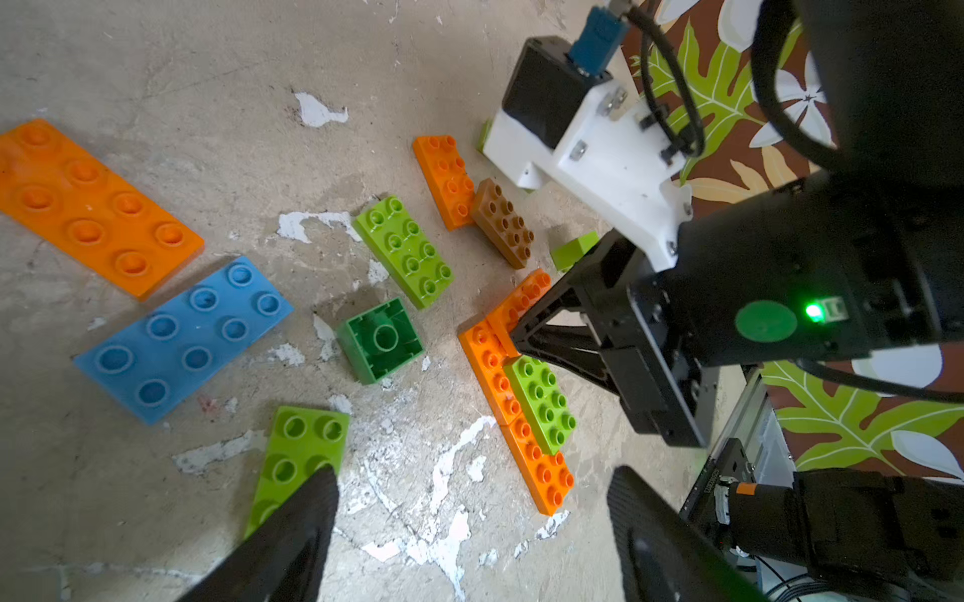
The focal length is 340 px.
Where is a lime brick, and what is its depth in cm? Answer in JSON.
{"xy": [530, 374], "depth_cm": 22.4}
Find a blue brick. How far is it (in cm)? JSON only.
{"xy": [155, 362], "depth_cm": 12.7}
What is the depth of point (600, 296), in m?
0.116
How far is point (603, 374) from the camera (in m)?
0.168
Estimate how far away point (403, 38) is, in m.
0.261
